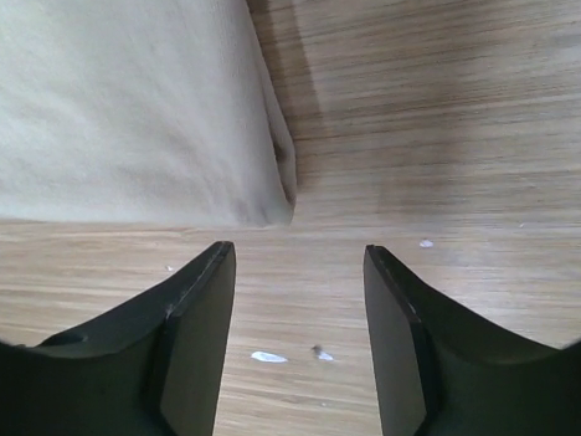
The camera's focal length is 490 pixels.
Query: How far should the hand move laterally to line up with the cloth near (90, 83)?
Result: Left: 2.9 inches.
Query: I need the approach-axis distance from the fingertips to the cloth.
Result: 2.2 inches.
